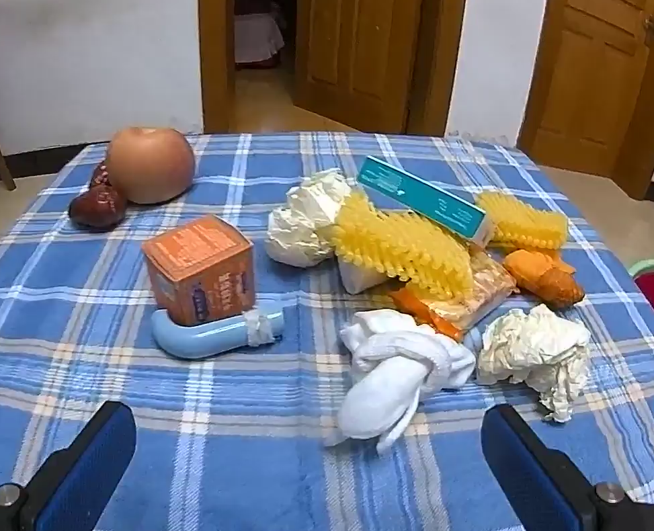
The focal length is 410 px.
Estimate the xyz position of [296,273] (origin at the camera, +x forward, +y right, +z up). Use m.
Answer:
(0.263, -0.020, -0.005)

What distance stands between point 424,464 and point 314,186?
16.9 centimetres

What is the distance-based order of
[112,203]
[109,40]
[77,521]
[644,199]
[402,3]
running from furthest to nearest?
[644,199]
[402,3]
[109,40]
[112,203]
[77,521]

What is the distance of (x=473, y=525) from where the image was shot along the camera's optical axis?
14.3 centimetres

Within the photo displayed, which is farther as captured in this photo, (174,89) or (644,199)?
(644,199)

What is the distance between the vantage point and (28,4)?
1063mm

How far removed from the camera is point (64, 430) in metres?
0.161

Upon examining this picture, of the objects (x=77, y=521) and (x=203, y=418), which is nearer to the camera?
(x=77, y=521)

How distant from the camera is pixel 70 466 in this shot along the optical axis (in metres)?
0.068

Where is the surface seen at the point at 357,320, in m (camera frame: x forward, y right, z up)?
(0.205, 0.015, -0.028)

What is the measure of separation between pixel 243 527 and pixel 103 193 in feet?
0.845

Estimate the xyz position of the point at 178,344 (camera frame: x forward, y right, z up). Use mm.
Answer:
(196, -75, -39)

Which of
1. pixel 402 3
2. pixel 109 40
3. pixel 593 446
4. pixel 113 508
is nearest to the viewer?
pixel 113 508

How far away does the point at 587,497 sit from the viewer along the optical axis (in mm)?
60

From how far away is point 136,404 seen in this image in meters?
0.179

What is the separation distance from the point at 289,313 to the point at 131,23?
154.2 centimetres

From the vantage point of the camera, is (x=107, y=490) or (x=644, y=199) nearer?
(x=107, y=490)

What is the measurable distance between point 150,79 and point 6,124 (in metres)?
0.750

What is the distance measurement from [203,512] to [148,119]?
1.662 meters

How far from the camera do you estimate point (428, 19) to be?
1.418 meters

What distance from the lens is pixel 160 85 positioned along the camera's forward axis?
1412 millimetres

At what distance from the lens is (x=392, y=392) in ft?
0.514

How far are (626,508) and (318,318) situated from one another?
19.3 centimetres
